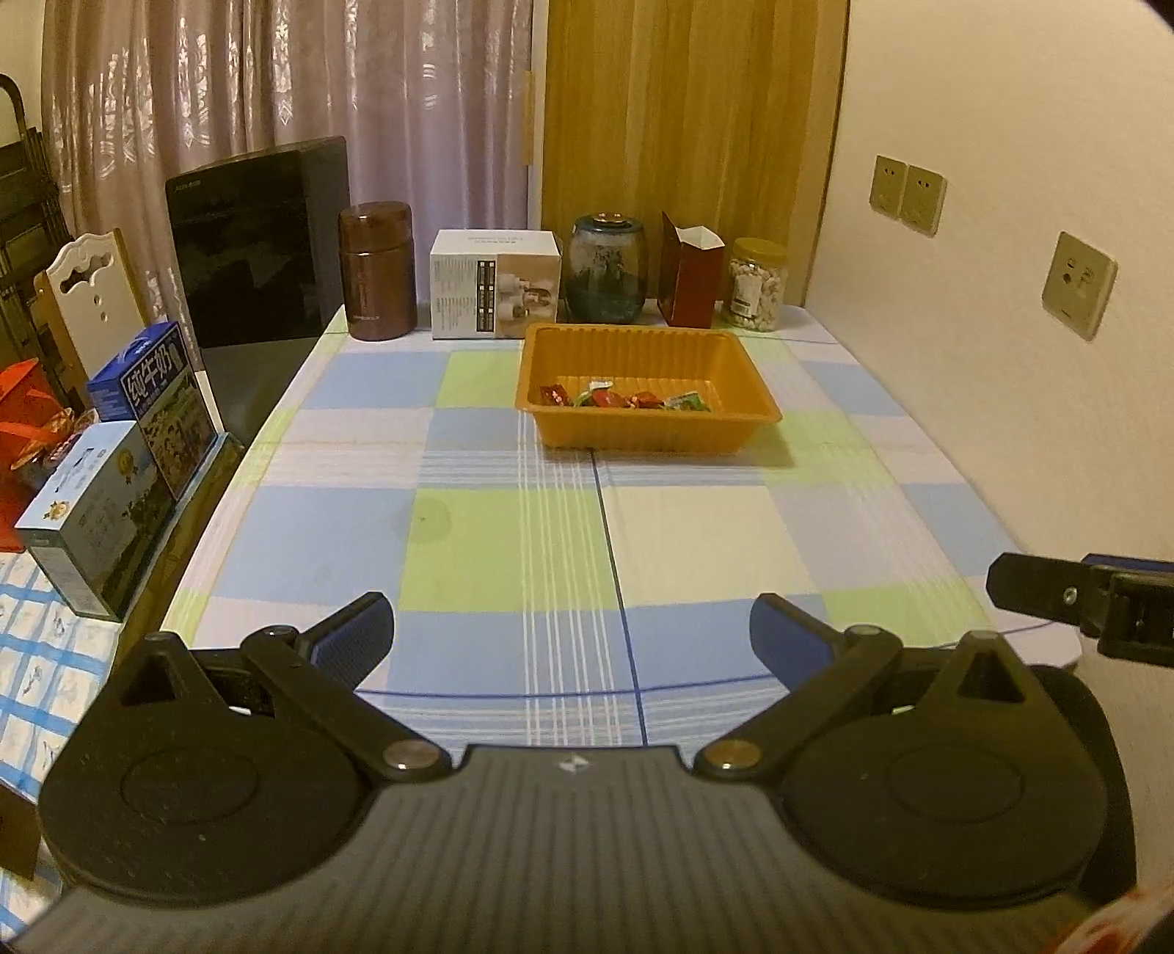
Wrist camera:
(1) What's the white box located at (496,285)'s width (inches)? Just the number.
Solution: 7.1
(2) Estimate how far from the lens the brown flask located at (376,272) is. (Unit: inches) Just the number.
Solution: 27.5
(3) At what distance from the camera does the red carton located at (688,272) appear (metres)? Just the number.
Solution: 0.760
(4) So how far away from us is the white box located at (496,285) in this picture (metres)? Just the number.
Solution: 0.724
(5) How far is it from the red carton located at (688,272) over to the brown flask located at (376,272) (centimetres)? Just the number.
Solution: 44.7
